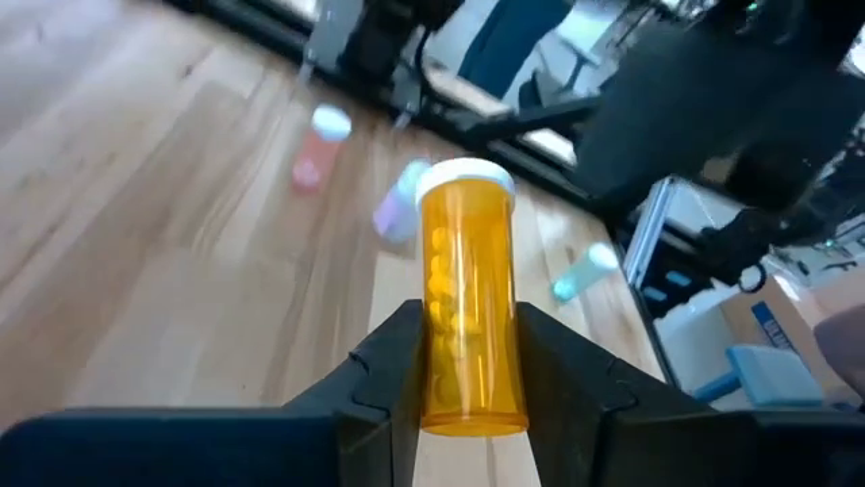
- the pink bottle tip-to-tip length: 7 cm
